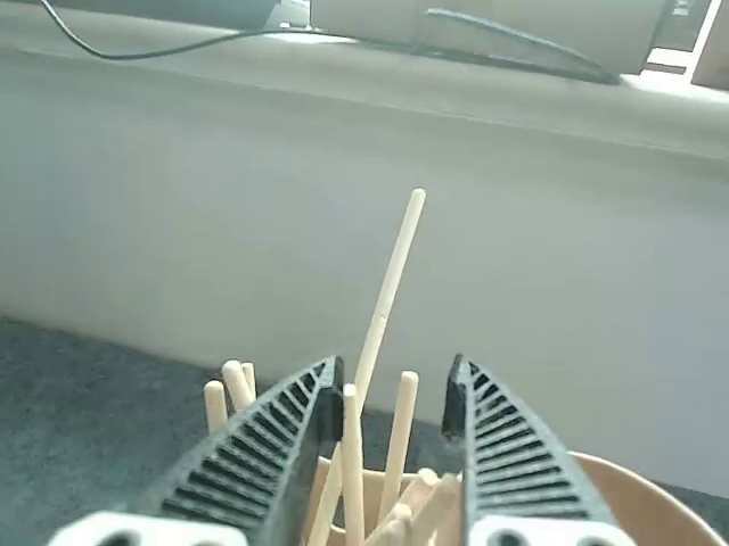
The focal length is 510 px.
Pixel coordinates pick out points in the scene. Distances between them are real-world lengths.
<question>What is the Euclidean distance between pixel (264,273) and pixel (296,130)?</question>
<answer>Roughly 0.116 m.</answer>
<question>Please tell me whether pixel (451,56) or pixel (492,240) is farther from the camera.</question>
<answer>Pixel (492,240) sits farther back.</answer>
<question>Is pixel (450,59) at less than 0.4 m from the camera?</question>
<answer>Yep</answer>
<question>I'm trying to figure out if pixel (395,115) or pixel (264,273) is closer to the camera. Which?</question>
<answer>Pixel (395,115), it seems.</answer>
